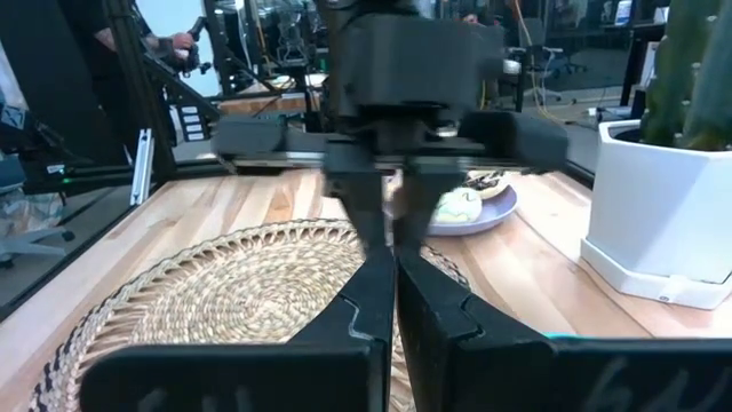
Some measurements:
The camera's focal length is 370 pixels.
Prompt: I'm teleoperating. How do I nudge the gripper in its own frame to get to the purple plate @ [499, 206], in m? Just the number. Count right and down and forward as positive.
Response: [+0.168, +0.119, +0.372]

